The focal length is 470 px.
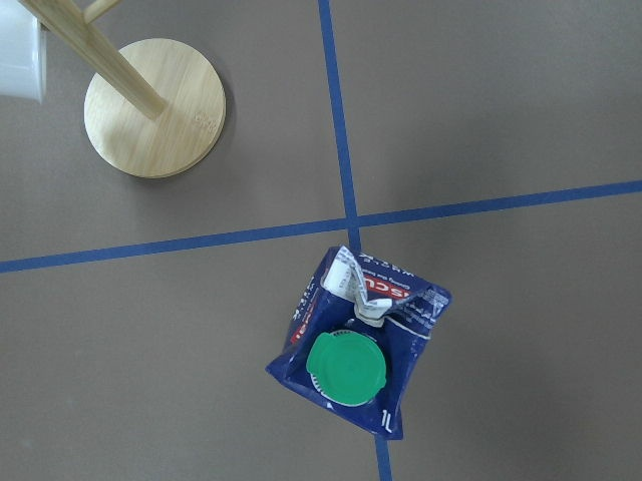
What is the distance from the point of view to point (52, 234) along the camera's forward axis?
42.1 cm

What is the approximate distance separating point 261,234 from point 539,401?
10.72 inches

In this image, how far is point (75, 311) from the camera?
0.41m

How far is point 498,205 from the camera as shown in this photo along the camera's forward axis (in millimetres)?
403

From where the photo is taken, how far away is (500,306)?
0.40m

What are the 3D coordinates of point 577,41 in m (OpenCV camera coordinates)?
(0.228, -0.180, 0.414)

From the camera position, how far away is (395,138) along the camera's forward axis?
0.41 m

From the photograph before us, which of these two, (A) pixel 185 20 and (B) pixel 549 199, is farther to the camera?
(A) pixel 185 20

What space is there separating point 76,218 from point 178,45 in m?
0.18

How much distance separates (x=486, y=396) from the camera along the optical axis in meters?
0.39

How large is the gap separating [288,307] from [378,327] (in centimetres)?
19.5

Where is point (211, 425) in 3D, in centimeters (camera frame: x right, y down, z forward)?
(-9.4, 15.5, 39.7)

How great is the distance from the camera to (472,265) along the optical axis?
0.40 metres

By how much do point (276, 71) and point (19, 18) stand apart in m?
0.21

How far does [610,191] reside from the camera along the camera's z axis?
40.0 cm

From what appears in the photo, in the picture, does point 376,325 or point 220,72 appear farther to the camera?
point 220,72

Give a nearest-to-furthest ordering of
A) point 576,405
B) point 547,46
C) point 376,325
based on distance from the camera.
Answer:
point 376,325, point 576,405, point 547,46

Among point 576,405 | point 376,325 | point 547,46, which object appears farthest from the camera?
point 547,46

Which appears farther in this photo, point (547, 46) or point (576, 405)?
point (547, 46)

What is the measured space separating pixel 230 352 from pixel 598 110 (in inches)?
15.11

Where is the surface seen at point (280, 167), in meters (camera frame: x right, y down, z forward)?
(-0.037, -0.067, 0.417)

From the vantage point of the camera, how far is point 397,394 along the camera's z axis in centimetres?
20.6

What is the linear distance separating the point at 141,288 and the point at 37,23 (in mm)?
218
